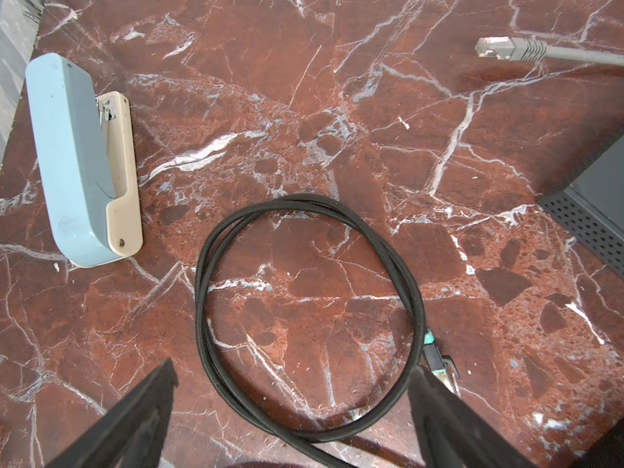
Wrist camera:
Compute the displacement from the fingertips to the plug at [491, 48] in the end-effector frame.
A. left by 15cm, then down by 11cm, then forward by 16cm
B. right by 15cm, then up by 11cm, then forward by 16cm
C. right by 15cm, then down by 11cm, then forward by 16cm
D. left by 15cm, then up by 11cm, then forward by 16cm
B.
